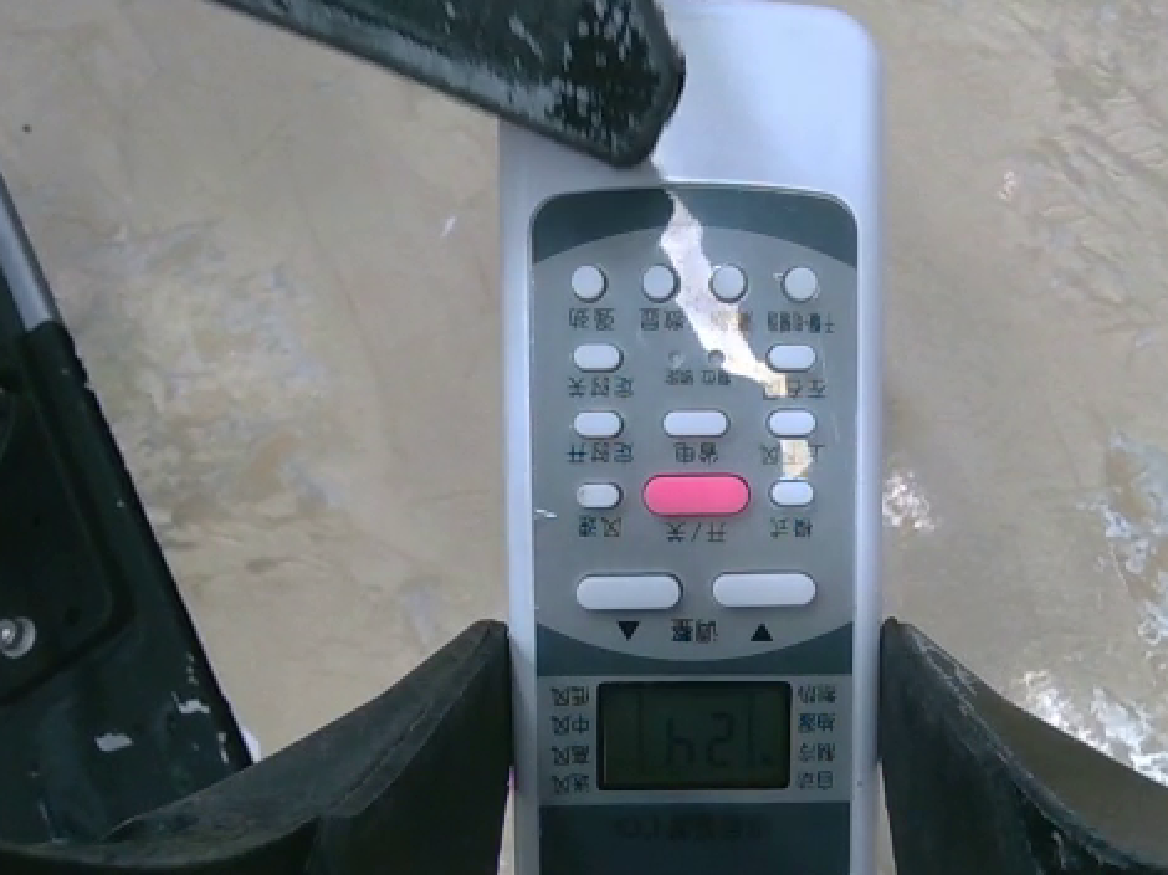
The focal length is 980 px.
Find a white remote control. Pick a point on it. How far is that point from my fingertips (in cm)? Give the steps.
Where the fingertips would meet: at (698, 645), depth ≈ 14.9 cm
White remote control: at (692, 294), depth ≈ 12.9 cm
Ahead = object depth − fingertip depth = 12.9 − 14.9 = -2.0 cm
Right of the fingertips ≈ -0.1 cm
Down from the fingertips ≈ -4.8 cm
Total distance = √(ahead² + right² + down²) = √((-2.0)² + (-0.1)² + (-4.8)²) = 5.2 cm
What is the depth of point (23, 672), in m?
0.317
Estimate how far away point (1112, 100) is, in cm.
30.1
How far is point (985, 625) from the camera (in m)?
0.268
